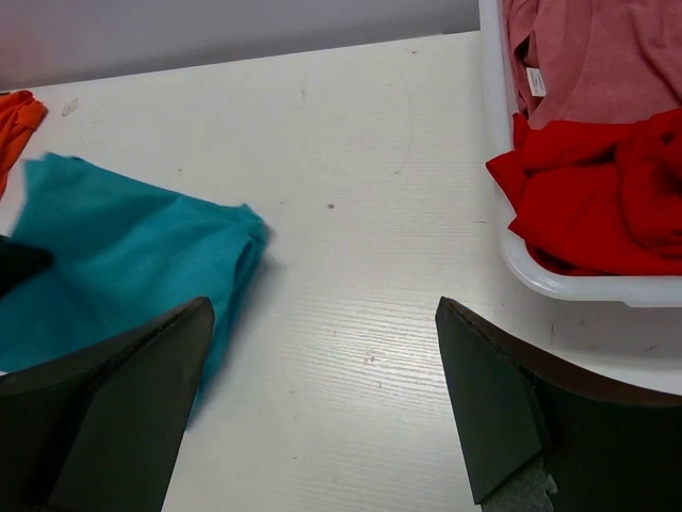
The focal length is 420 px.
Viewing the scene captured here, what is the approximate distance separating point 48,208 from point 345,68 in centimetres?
33.9

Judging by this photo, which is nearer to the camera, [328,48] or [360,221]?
[360,221]

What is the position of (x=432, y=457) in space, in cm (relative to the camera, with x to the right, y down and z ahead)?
(6.8, 14.6, 31.2)

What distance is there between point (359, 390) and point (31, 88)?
2.373 feet

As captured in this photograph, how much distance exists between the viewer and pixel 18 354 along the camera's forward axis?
1.082 ft

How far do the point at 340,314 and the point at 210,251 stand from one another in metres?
0.127

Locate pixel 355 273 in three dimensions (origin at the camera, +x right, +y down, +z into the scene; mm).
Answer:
(13, 10, 385)

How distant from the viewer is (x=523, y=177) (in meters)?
0.264

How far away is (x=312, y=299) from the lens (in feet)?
1.274

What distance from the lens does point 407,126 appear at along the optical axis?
1.413 ft

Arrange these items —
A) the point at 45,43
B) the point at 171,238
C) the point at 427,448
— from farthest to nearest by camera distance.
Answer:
the point at 45,43
the point at 171,238
the point at 427,448

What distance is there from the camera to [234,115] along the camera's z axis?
0.508 metres

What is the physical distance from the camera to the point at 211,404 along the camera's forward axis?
14.87 inches

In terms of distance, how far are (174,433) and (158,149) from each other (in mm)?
486

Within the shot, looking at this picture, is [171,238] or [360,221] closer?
[171,238]

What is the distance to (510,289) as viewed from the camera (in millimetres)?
341

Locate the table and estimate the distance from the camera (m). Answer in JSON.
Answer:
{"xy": [362, 139], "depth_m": 0.440}

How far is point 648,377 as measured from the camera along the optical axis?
29.2 centimetres
